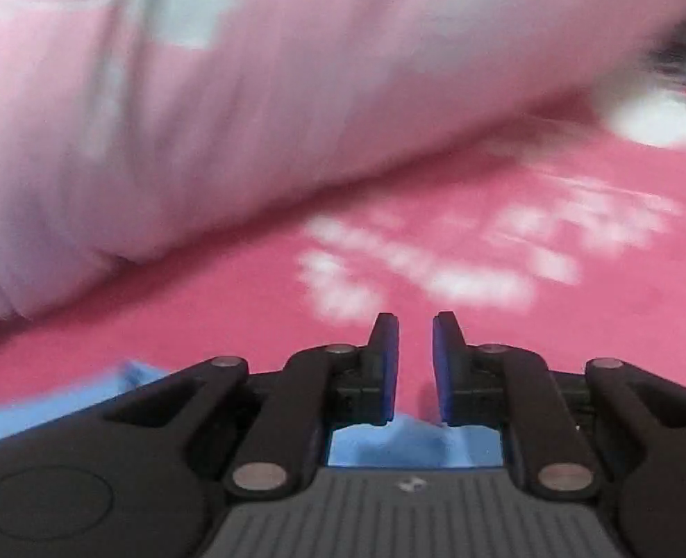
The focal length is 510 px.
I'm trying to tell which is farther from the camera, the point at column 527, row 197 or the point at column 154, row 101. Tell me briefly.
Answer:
The point at column 527, row 197.
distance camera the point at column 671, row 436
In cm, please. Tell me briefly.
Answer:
Depth: 6.0 centimeters.
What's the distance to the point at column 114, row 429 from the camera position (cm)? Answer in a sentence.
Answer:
It's 7.1 centimeters away.
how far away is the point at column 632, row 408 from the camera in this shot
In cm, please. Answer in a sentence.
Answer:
It's roughly 7.0 centimeters from the lens.
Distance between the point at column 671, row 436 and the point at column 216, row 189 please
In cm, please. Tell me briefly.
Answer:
Close to 21.9 centimeters.
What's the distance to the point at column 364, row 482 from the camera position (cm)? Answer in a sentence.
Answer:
The depth is 6.0 centimeters.
